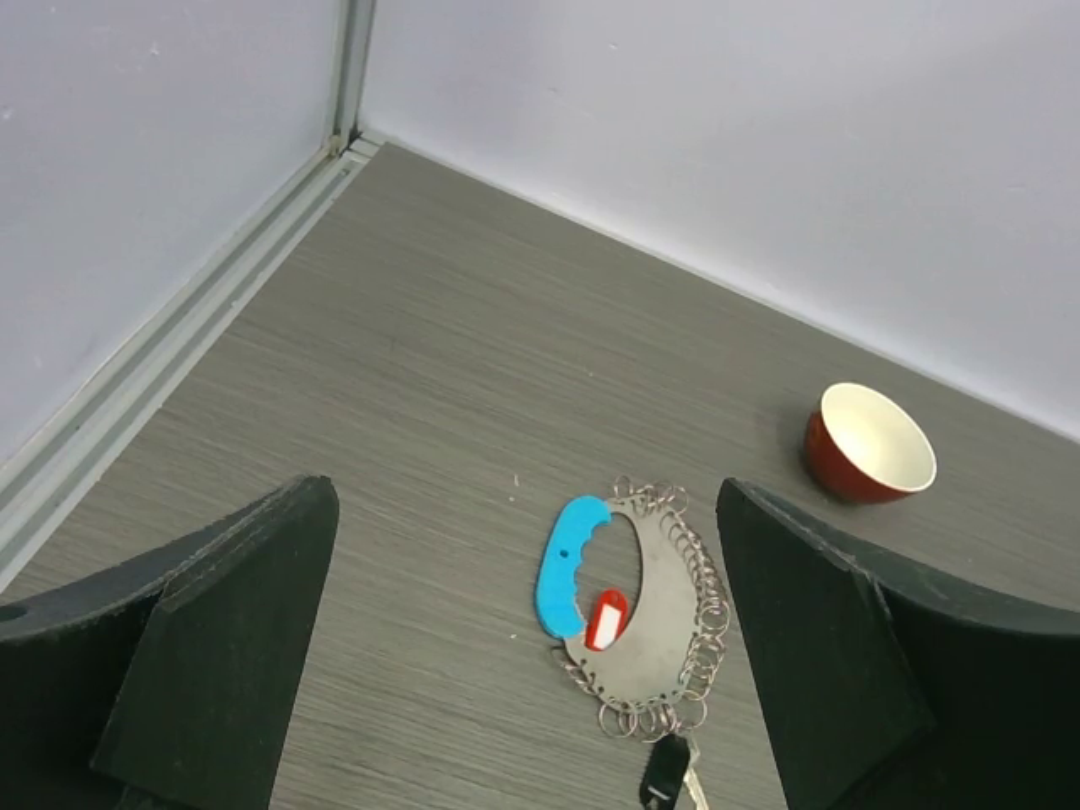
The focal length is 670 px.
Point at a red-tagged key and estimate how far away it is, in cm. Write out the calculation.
Location: (613, 608)
Edge pixels: (599, 650), (618, 591)
Apparent span = √((618 − 599)² + (650 − 591)²) = 62 px
True span ≈ 4.3 cm
Depth = focal length × true span ÷ apparent span = 670 × 4.3 ÷ 62 = 46.5 cm
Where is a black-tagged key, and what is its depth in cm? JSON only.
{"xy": [669, 760], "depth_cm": 39.6}
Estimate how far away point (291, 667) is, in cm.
12.0
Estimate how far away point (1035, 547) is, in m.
0.651
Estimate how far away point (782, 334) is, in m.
0.739
